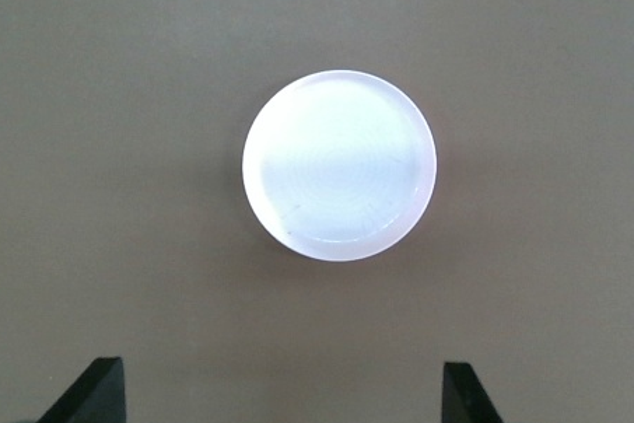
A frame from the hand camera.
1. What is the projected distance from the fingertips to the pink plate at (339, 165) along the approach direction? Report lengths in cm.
The pink plate at (339, 165): 37.5 cm.
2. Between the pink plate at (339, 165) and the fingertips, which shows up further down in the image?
The fingertips are further down in the image.
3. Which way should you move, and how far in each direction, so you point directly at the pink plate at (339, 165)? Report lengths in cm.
Jog 3.0 cm to the right and 2.8 cm up.
